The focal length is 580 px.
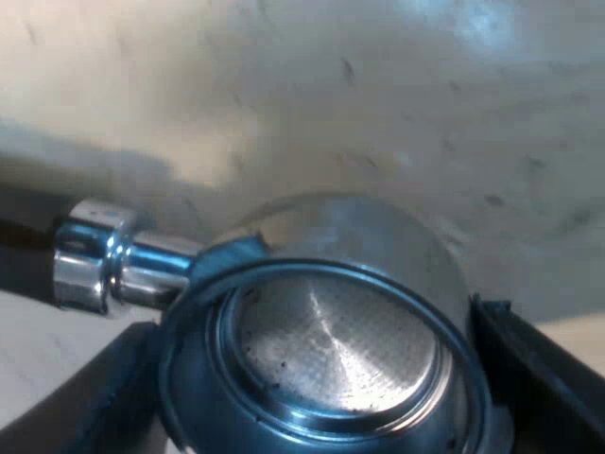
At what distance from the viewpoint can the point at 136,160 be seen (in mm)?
137

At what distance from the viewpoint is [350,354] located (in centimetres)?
12.9

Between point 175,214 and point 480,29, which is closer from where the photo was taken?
point 480,29

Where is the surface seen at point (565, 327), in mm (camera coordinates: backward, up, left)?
(-129, -20, -57)

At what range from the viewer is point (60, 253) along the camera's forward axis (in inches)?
4.74

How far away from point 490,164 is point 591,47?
0.027 m

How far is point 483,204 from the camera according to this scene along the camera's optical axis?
12.1 cm

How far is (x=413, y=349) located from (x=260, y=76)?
6.6 cm

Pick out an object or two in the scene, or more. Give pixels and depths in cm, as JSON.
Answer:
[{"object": "basket", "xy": [331, 350], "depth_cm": 13.0}]

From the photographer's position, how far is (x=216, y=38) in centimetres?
11.9

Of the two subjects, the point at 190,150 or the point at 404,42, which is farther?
the point at 190,150

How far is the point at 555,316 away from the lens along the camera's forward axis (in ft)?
0.422

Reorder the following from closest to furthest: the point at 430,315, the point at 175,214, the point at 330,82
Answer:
the point at 430,315, the point at 330,82, the point at 175,214

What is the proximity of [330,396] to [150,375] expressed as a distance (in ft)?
0.145

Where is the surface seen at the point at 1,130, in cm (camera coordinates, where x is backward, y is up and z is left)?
(-14.3, 2.6, 7.6)

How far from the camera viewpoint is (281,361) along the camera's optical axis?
5.11 inches

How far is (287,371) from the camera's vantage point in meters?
0.130
